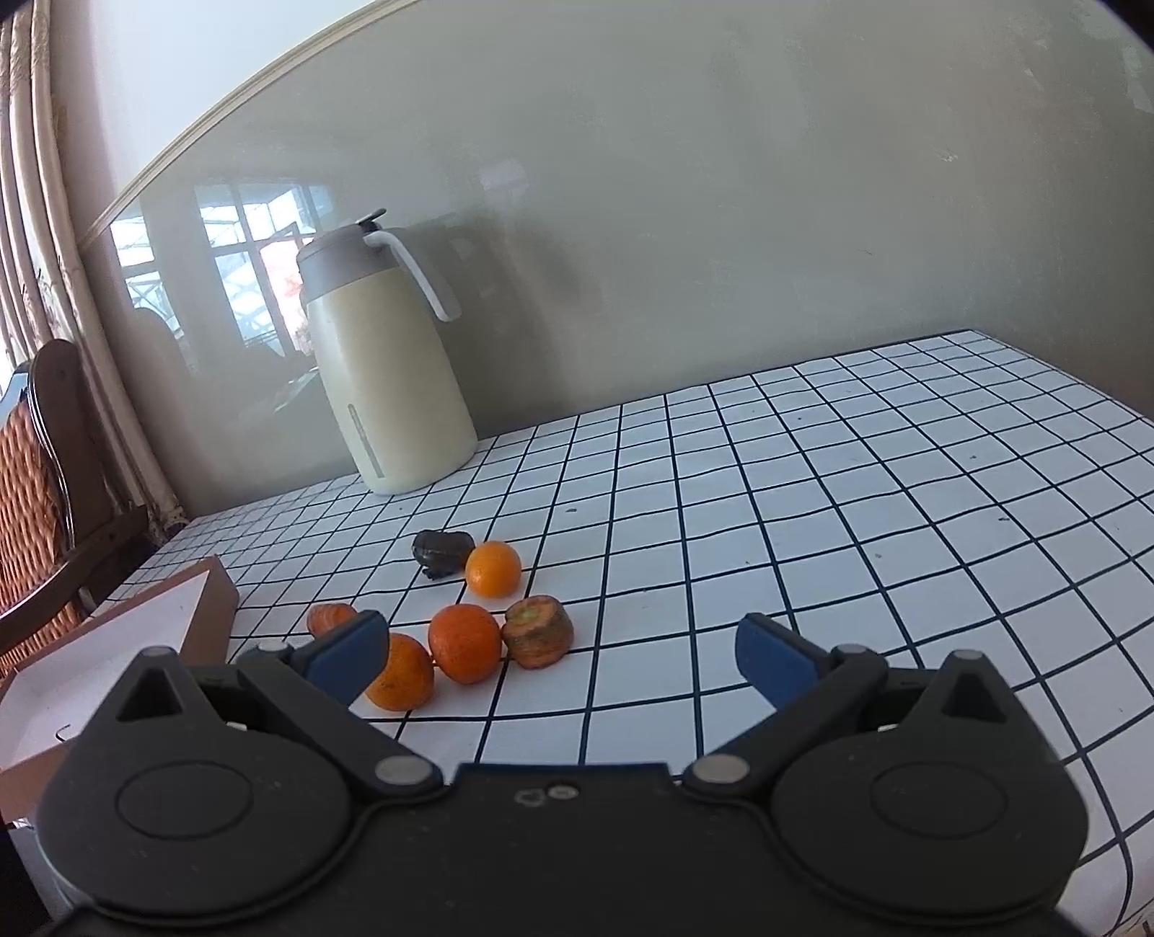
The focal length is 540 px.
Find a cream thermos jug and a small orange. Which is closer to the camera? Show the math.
Cream thermos jug: at (366, 294), depth ≈ 46.1 cm
Small orange: at (495, 564), depth ≈ 30.7 cm
Depths: 30.7 < 46.1
Closer: small orange
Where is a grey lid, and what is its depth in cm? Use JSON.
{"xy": [338, 258], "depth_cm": 44.3}
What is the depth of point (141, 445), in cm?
70.4
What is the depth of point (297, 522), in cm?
56.3
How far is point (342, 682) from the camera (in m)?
0.10
